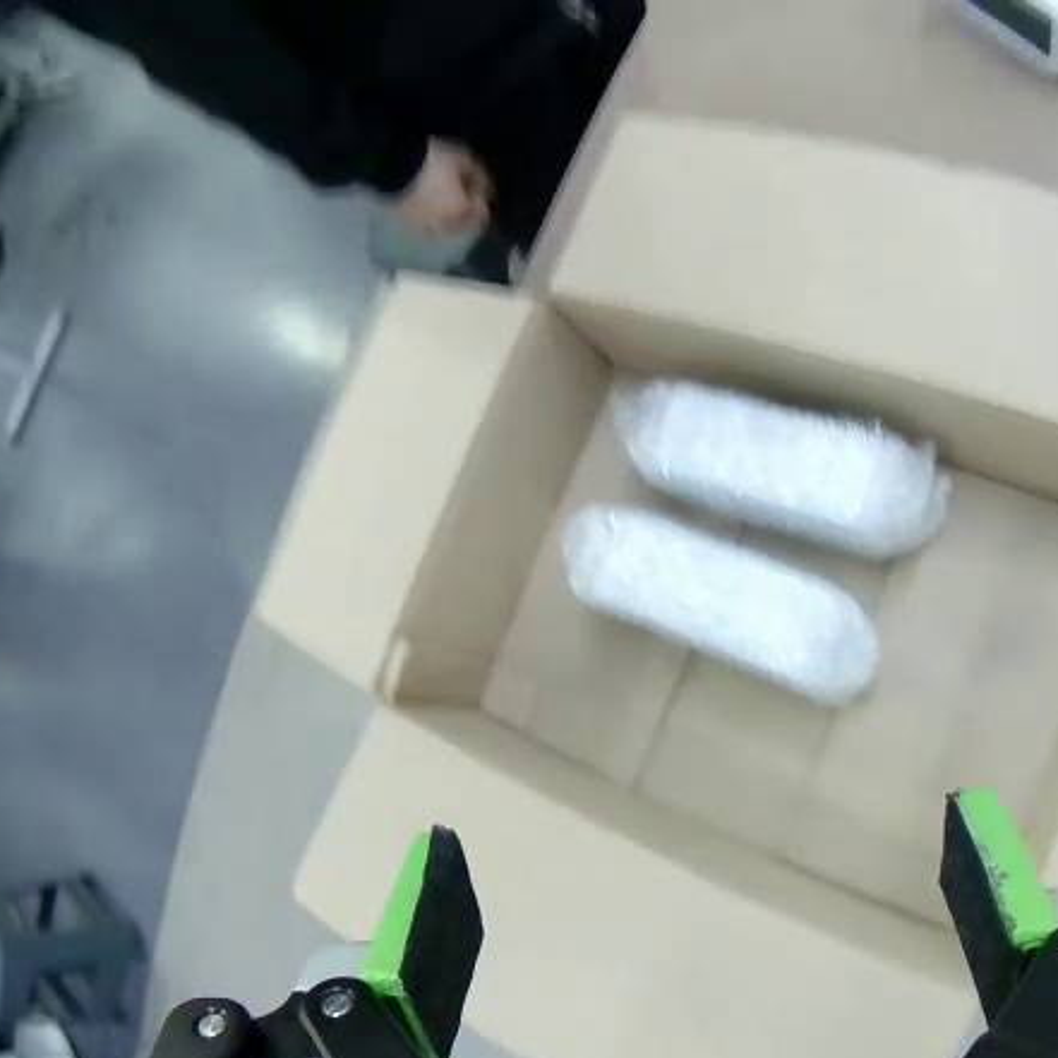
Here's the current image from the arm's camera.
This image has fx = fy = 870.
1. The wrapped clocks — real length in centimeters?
18.3
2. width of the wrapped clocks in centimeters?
5.9
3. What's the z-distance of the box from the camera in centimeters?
40.4
